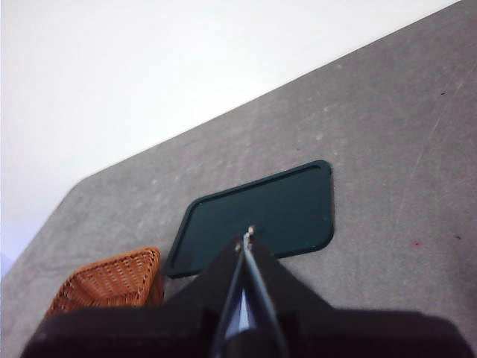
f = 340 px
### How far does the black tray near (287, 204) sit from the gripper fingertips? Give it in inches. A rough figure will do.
14 in

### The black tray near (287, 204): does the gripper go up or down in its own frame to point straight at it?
down

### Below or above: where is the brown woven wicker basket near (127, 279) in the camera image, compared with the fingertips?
below

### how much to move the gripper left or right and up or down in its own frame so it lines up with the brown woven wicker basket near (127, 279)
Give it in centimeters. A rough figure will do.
18 cm left; 26 cm down

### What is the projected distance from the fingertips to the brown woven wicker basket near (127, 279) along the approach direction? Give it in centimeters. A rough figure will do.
31 cm

